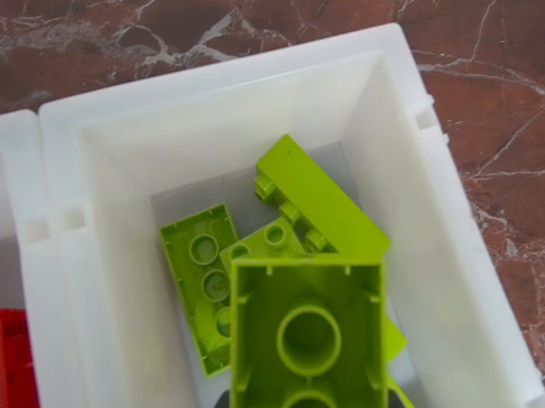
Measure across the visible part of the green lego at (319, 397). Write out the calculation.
True span ≈ 3.2 cm
Edge pixels: (231, 397), (386, 397)
Span in pixels = 386 - 231 = 155 px
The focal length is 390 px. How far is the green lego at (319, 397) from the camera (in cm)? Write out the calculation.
Depth = focal length * true span / span in pixels = 390 * 3.2 / 155 = 8.1 cm
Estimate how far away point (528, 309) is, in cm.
19.9
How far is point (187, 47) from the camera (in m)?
0.21
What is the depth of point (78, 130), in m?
0.12
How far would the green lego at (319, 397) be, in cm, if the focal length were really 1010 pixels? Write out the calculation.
Depth = focal length * true span / span in pixels = 1010 * 3.2 / 155 = 20.9 cm
